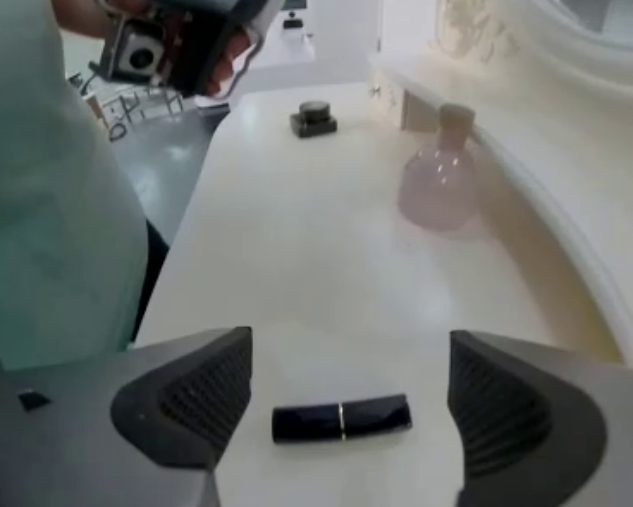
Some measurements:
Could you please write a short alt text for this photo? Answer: A wrist-camera view of a gripper over a white tabletop with a few small items on it and a person standing to the left.
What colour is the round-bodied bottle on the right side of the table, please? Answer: The bottle is a pale pink colour.
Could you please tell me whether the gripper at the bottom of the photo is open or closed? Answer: The gripper is open, with a wide gap between its two fingers.
Check whether the distance from the camera to the point located at (546, 179) is below 2 in. Answer: no
